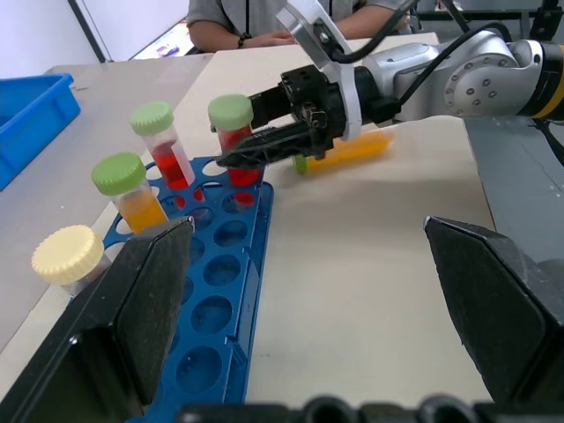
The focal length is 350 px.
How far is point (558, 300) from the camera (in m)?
0.061
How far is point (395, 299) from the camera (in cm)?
25.0
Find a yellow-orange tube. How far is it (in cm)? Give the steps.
Pixel: (348, 151)
Endpoints: (295, 168), (392, 139)
Size in pixels = √((392 - 295)² + (168 - 139)²) = 101 px
Real size ≈ 11.0 cm
Distance from the camera = focal length · real size / size in pixels = 350 · 11.0 / 101 = 38.1 cm
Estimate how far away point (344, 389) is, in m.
0.215
